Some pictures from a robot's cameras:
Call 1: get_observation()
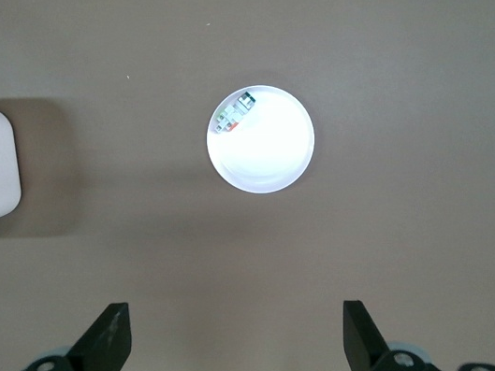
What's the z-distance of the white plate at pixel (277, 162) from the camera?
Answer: 637 mm.
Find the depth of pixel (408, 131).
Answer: 613 mm.
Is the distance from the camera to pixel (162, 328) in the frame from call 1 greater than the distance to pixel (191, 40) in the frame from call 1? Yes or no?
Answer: Yes.
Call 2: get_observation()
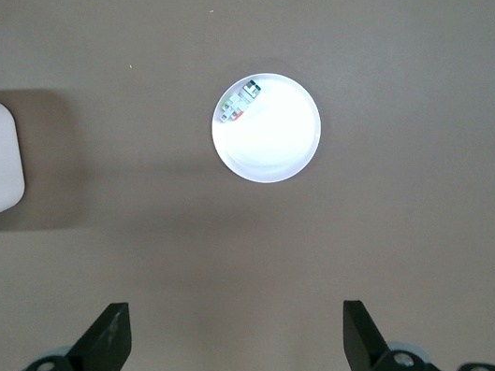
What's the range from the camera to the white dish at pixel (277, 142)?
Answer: 628 mm.
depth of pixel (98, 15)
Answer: 612 mm.
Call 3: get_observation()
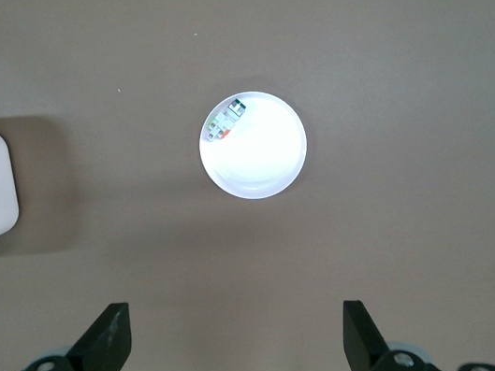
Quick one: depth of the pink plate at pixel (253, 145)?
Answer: 637 mm.
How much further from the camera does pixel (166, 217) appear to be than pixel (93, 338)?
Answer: 548 mm.
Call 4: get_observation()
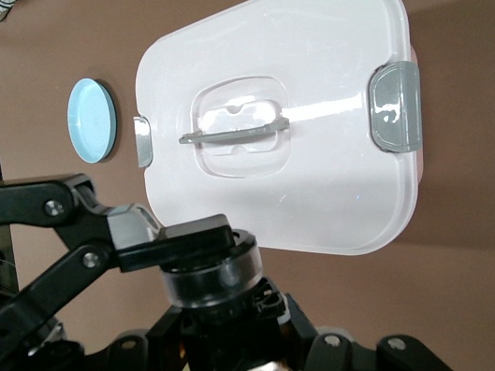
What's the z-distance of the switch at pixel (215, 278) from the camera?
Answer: 116 mm.
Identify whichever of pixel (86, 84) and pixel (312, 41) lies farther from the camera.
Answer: Pixel (86, 84).
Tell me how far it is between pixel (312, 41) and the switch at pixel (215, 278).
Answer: 241 mm.
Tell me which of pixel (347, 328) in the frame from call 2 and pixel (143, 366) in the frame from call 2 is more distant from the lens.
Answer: Pixel (143, 366) in the frame from call 2.
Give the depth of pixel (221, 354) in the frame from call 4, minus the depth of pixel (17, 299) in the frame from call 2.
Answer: -610 mm.
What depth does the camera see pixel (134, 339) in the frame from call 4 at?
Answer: 121 mm.
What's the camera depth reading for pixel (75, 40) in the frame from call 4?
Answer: 825 mm.
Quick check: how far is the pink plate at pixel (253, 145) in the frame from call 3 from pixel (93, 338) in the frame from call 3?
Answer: 531 mm.
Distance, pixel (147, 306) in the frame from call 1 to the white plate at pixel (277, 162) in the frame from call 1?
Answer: 374 mm.
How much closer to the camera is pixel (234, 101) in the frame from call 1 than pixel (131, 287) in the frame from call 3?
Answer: 96 mm.
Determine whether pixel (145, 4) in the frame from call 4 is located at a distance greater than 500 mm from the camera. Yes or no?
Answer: Yes.
